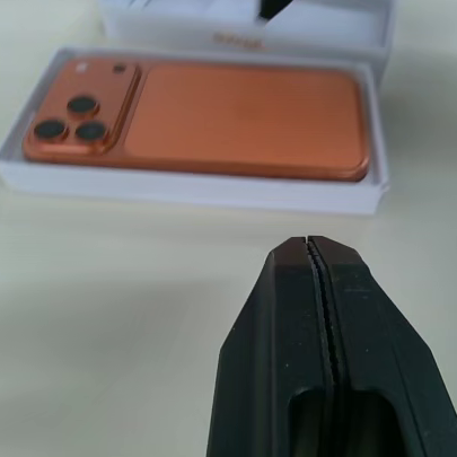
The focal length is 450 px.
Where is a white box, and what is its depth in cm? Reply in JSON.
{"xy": [240, 192], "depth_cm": 20.1}
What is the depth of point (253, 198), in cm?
20.3
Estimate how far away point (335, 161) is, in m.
0.20
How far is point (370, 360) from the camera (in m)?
0.06
